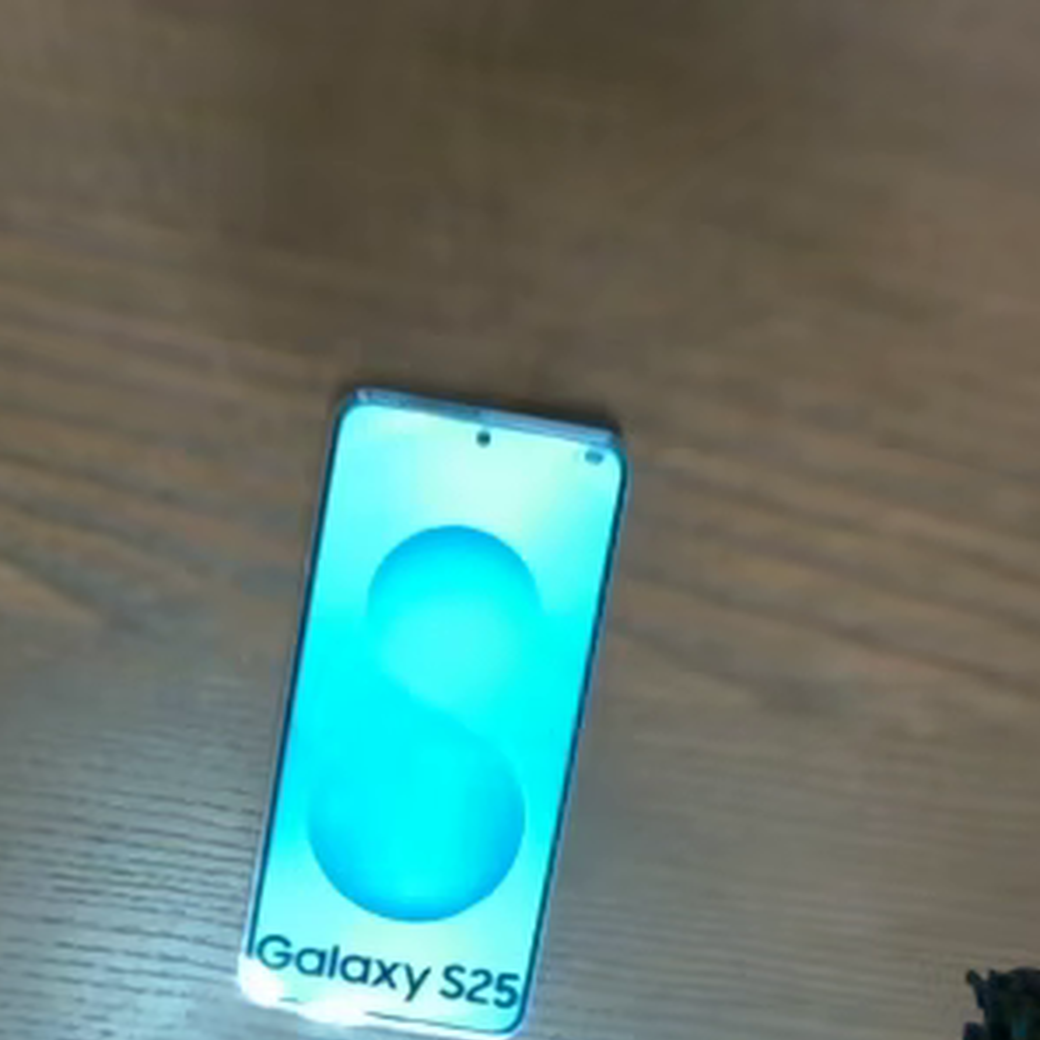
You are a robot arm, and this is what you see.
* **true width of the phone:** 6.8 centimeters.
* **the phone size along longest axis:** 14.8 centimeters.
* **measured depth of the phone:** 26.3 centimeters.
